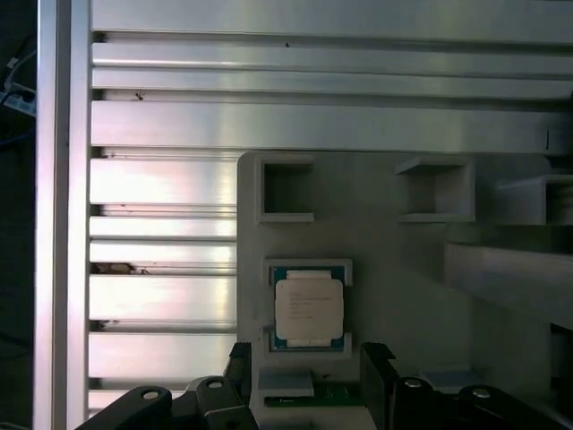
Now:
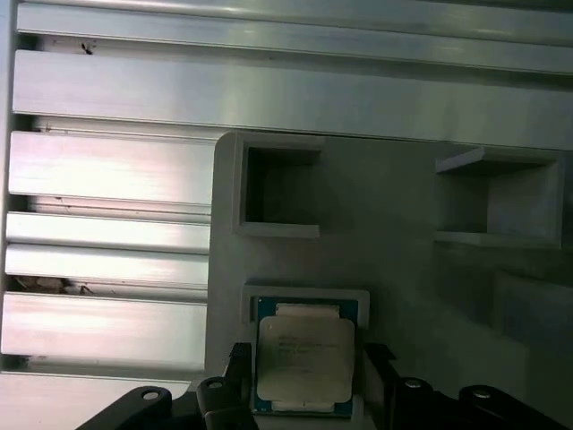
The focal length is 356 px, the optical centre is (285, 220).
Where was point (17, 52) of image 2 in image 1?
[92, 102]
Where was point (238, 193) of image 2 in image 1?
[259, 194]
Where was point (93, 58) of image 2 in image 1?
[145, 103]
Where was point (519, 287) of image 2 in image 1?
[457, 251]
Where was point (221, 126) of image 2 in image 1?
[240, 148]
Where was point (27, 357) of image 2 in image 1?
[104, 322]
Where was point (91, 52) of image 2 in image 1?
[142, 98]
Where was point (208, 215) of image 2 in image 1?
[233, 212]
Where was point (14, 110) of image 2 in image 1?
[92, 144]
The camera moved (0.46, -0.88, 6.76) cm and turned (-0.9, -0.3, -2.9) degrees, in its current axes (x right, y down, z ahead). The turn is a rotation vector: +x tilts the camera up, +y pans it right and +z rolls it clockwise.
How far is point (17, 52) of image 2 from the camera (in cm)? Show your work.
Same point in image 1: (92, 102)
Lens distortion: small
With the camera's turn undone = (92, 102) rotated by (0.9, 0.3, 2.9) degrees = (100, 86)
Parallax in x = 100 - 17 = 83 px
Pixels from centre = 100 - 285 = -185 px
Depth = (focal length · move right - pixels from centre · move ahead) / parallax = (356 · 0.46 - (-185) · 6.76) / 83 = (163.76 - (-1250.6)) / 83 = 1414.36 / 83 = 17.0 cm
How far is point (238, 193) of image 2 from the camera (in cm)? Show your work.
Same point in image 1: (259, 194)
Lens distortion: small
With the camera's turn undone = (259, 194) rotated by (0.9, 0.3, 2.9) degrees = (262, 187)
Parallax in x = 262 - 238 = 24 px
Pixels from centre = 262 - 285 = -23 px
Depth = (focal length · move right - pixels from centre · move ahead) / parallax = (356 · 0.46 - (-23) · 6.76) / 24 = (163.76 - (-155.48)) / 24 = 319.24 / 24 = 13.3 cm
